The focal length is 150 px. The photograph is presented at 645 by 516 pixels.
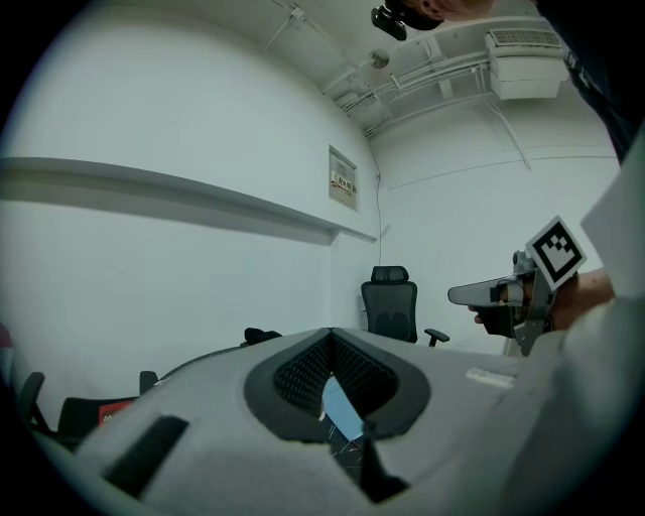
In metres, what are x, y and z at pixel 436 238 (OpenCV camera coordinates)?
(1.134, -0.182, 1.340)

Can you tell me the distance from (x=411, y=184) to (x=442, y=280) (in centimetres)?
110.4

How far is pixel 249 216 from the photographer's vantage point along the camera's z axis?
2.701ft

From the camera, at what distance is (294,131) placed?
0.893 meters

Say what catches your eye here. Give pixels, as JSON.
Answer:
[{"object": "notebook", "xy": [341, 408]}]

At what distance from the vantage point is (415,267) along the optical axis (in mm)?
1473

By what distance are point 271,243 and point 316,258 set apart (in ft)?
1.340

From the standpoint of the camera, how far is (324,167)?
1099mm

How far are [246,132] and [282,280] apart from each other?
91.6 cm

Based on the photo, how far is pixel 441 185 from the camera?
129.2cm

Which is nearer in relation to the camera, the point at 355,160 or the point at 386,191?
the point at 355,160

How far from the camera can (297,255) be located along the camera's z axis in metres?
1.075

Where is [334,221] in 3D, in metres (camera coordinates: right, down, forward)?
(0.068, -0.270, 1.147)

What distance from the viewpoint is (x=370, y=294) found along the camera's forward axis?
1.289m

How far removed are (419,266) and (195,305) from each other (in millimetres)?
1835

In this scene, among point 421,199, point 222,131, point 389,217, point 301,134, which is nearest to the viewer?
point 222,131

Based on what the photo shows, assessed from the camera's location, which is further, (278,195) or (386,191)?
(386,191)

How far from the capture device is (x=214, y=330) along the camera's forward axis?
63.4cm
